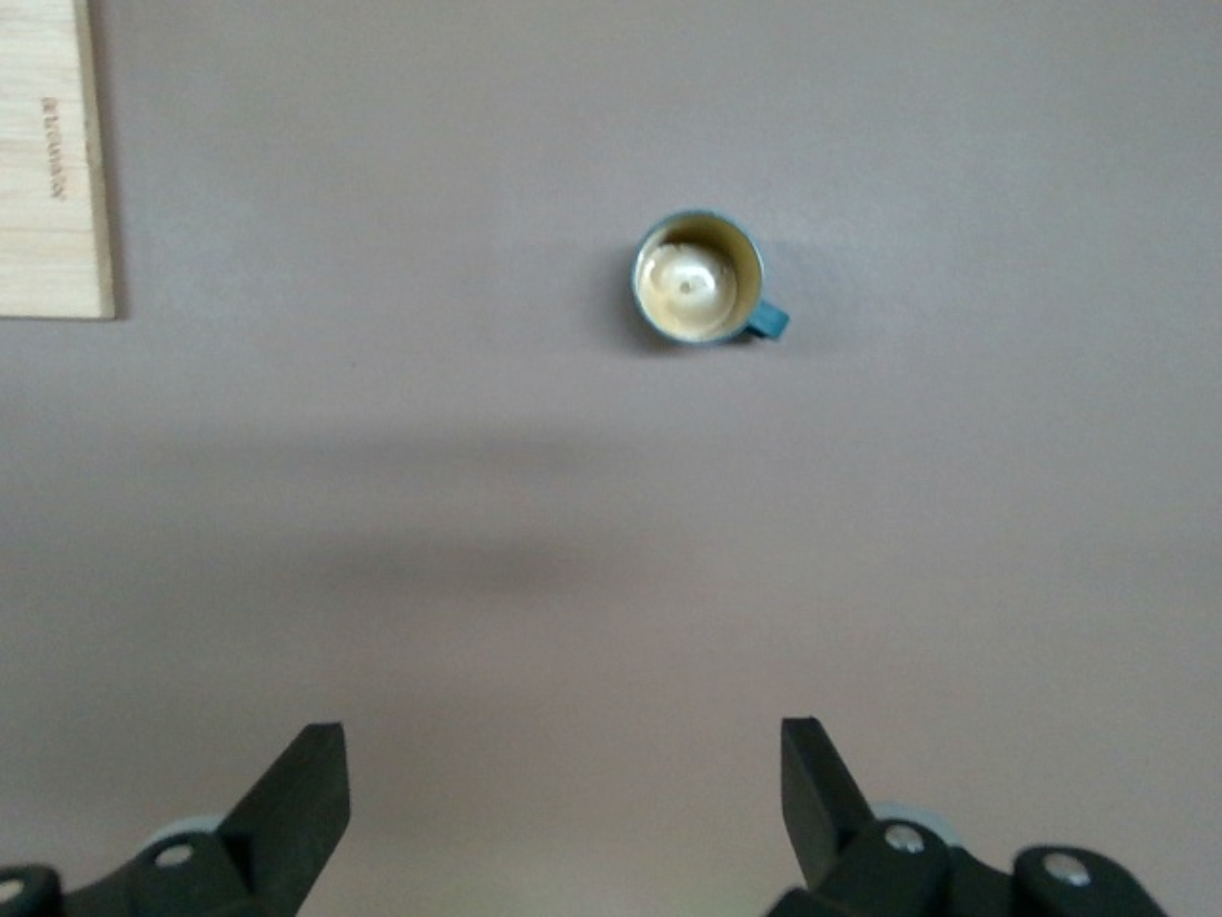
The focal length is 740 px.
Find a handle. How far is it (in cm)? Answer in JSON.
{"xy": [766, 323], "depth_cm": 50.7}
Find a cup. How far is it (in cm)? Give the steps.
Position in the image: (697, 272)
Opposite edges: (702, 211), (713, 343)
Apparent size = √((713 − 702)² + (343 − 211)²) = 132 px
True size ≈ 9.2 cm
Distance = focal length × true size / apparent size = 740 × 9.2 / 132 = 51.6 cm
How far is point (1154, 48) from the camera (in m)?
0.505
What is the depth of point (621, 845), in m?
0.627
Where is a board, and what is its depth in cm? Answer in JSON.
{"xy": [52, 190], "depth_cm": 53.6}
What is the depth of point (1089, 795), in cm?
60.2
